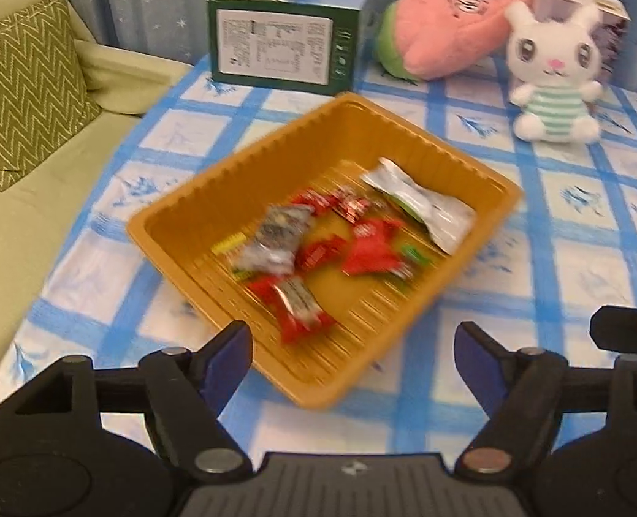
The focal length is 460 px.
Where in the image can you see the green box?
(286, 27)

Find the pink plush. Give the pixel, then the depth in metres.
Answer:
(439, 27), 0.544 metres

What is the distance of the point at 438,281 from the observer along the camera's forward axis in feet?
1.04

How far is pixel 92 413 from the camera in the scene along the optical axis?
73 millimetres

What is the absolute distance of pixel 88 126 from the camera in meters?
1.10

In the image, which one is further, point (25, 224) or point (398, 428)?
point (25, 224)

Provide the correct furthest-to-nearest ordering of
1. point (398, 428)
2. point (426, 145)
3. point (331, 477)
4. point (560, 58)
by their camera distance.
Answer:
point (560, 58), point (426, 145), point (398, 428), point (331, 477)

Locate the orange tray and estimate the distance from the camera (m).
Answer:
[219,174], 0.382 m

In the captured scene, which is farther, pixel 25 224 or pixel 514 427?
pixel 25 224

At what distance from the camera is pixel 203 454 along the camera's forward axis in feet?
0.21

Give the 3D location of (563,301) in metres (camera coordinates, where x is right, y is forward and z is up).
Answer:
(0.225, 0.381, -0.044)

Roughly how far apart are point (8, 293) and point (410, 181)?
79.5 cm

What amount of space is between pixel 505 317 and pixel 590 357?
88 millimetres

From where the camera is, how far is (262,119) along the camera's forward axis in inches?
21.40

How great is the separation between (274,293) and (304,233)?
0.08m

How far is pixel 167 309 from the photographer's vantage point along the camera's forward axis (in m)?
0.37

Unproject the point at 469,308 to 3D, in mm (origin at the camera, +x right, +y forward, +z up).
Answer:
(130, 379, -45)

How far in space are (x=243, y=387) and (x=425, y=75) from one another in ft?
1.63

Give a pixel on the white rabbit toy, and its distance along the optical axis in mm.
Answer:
[553,76], 476 mm

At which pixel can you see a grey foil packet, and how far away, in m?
[277,239], 0.381 m

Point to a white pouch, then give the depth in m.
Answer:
(424, 202), 0.417 m

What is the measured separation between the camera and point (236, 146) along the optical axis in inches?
19.95

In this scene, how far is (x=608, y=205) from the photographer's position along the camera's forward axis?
0.46 metres
